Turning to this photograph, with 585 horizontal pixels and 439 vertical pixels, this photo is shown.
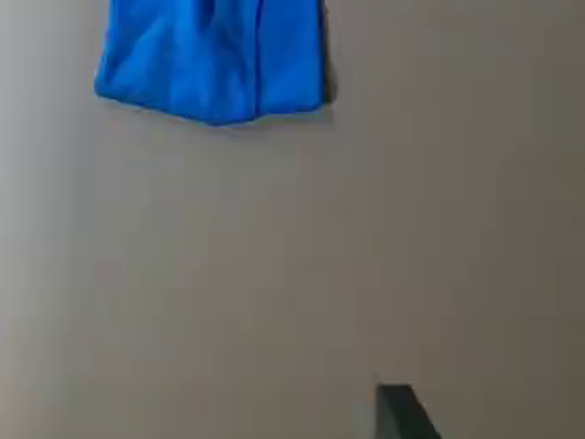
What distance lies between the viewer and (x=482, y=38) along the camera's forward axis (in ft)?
1.72

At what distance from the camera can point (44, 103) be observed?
0.50 m

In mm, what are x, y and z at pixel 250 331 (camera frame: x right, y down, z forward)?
(-36, 88, 573)

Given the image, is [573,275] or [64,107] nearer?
[64,107]

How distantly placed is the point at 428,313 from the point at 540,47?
0.728ft

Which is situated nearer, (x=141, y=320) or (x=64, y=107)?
(x=64, y=107)

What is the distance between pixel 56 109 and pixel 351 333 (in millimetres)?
291

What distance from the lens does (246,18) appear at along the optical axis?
489 millimetres

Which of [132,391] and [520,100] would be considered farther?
[132,391]

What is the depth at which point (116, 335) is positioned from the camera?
56.1 centimetres

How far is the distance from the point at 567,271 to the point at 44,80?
1.422 feet

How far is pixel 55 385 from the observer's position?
568 millimetres

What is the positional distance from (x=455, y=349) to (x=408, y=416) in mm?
483

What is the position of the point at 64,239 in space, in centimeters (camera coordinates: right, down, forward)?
(-17.8, 1.6, 53.4)

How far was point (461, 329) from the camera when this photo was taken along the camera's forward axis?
0.59 meters

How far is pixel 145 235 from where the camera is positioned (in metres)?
0.54

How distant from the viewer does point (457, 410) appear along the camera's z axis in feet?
2.01
